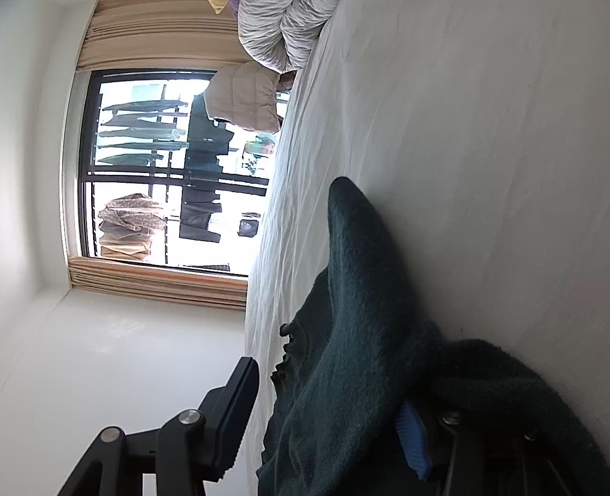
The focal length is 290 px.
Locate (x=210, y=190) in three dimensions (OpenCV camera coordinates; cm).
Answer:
(-98.4, -61.3, 286.3)

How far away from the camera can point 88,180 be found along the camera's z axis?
2.391 m

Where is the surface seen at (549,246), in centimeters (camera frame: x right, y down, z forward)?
(9.0, -0.5, 7.9)

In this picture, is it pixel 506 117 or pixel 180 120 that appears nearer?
pixel 506 117

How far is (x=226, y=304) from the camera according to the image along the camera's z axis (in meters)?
2.714

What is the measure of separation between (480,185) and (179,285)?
2.805 m

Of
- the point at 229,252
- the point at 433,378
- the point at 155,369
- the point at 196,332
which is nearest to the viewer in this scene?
the point at 433,378

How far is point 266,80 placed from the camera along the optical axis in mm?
1957

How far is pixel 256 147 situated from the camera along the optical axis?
9.359 feet

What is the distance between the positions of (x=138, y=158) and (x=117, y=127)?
18.92 inches

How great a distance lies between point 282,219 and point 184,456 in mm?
666

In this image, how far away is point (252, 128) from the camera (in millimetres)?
2111

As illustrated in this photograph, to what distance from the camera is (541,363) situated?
0.234 feet

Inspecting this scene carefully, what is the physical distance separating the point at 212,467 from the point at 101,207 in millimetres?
3656

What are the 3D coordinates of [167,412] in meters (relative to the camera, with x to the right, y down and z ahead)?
(-0.927, 1.038, 1.506)

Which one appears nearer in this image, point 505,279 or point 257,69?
point 505,279

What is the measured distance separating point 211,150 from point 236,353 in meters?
2.017

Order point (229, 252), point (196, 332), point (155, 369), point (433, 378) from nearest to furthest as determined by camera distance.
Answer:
point (433, 378) < point (155, 369) < point (196, 332) < point (229, 252)

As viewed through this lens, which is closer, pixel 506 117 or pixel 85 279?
pixel 506 117

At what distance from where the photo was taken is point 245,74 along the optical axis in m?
1.948

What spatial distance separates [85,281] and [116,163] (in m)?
1.286

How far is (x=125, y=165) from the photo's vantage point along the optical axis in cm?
253.9

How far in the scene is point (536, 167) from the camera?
0.087m
